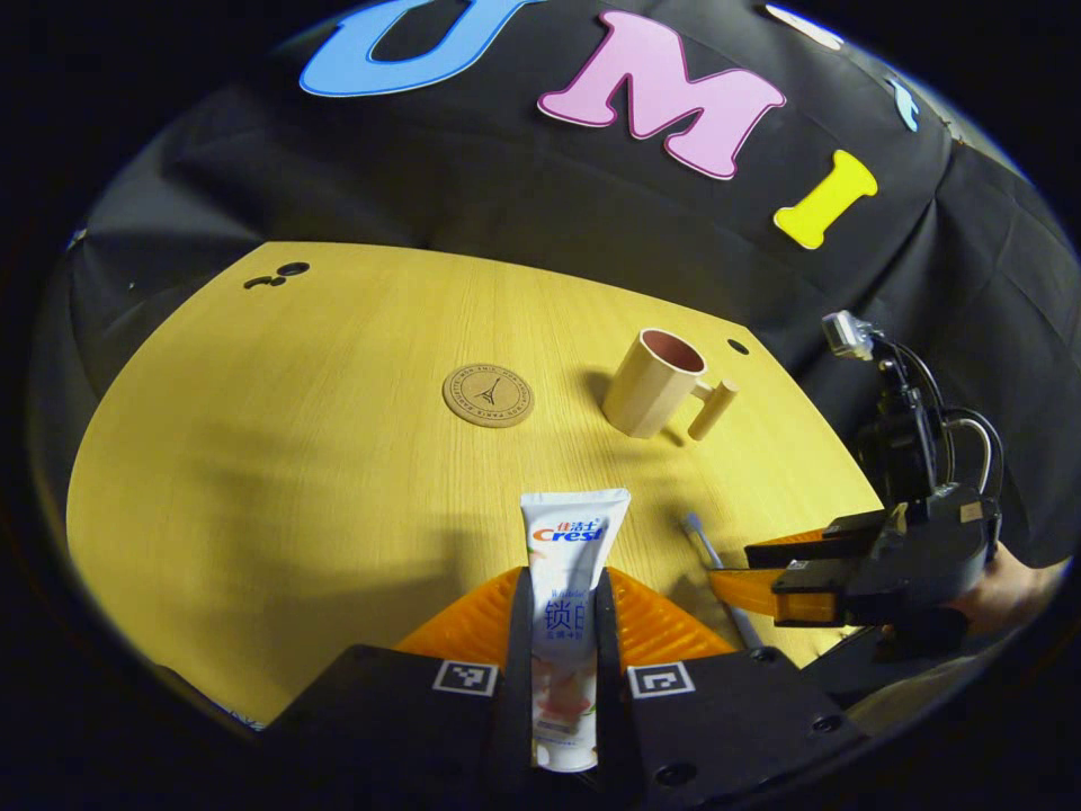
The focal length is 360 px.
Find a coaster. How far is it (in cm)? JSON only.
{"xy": [489, 395], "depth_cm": 35.2}
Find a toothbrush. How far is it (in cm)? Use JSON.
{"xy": [695, 527], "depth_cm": 31.4}
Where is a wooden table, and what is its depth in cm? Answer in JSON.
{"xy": [300, 451], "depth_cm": 22.9}
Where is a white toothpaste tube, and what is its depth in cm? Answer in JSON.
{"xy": [564, 587], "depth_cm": 12.1}
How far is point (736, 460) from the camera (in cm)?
41.5
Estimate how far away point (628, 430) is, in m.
0.379
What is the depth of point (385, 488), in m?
0.242
